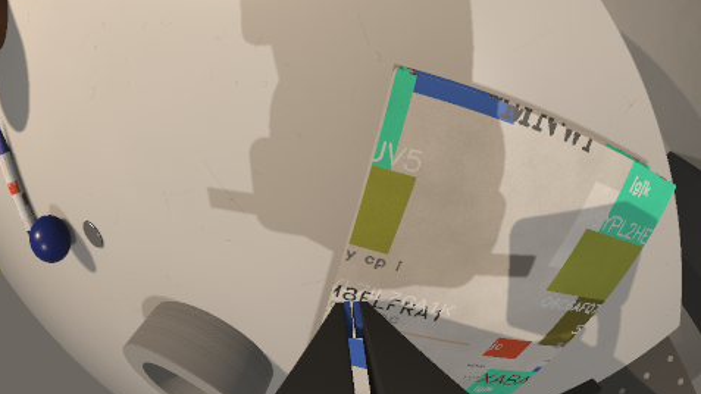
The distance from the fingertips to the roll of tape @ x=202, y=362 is 12.1 cm.
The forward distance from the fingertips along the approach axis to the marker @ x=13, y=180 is 10.0 cm.
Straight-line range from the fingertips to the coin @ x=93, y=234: 21.2 cm.
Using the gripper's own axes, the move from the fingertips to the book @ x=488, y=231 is 4.8 cm right, 3.2 cm up and 0.6 cm back.
